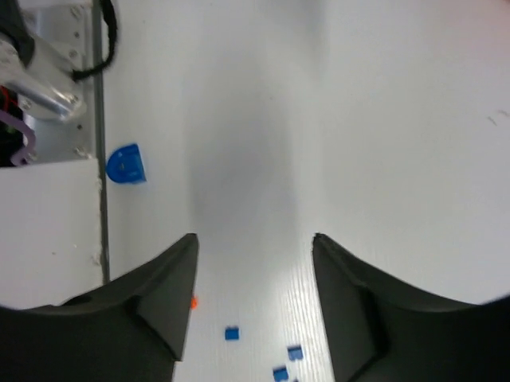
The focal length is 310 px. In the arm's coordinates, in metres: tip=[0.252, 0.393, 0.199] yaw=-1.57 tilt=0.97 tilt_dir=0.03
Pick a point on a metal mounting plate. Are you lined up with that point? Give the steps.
Metal mounting plate: pixel (56, 87)
Spot straight below the gripper: (266, 233)
Gap right in the picture ≈ -0.233 m
Gap up in the picture ≈ 0.165 m
Picture right, in the arm's axes = (cos(yaw), sin(yaw)) = (cos(-1.57), sin(-1.57)) = (0.001, -1.000)
Picture up, in the arm's axes = (-sin(yaw), cos(yaw)) = (1.000, 0.001)
Move = gap right × picture right + gap up × picture up = -0.233 × (0.001, -1.000) + 0.165 × (1.000, 0.001) = (0.165, 0.233) m
Goal = tip + move = (0.252, 0.393) + (0.165, 0.233) = (0.417, 0.626) m
Distance to move = √(0.165² + 0.233²) = 0.286 m
Lined up (within 0.02 m)? 0.286 ≥ 0.02, so no
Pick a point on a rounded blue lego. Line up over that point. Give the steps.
Rounded blue lego: pixel (126, 165)
Spot straight below the gripper: (266, 233)
Gap right in the picture ≈ -0.162 m
Gap up in the picture ≈ 0.081 m
Picture right, in the arm's axes = (cos(yaw), sin(yaw)) = (cos(-1.57), sin(-1.57)) = (0.001, -1.000)
Picture up, in the arm's axes = (-sin(yaw), cos(yaw)) = (1.000, 0.001)
Move = gap right × picture right + gap up × picture up = -0.162 × (0.001, -1.000) + 0.081 × (1.000, 0.001) = (0.081, 0.162) m
Goal = tip + move = (0.252, 0.393) + (0.081, 0.162) = (0.333, 0.555) m
Distance to move = √(0.081² + 0.162²) = 0.181 m
Lined up already (within 0.02 m)? 0.181 ≥ 0.02, so no
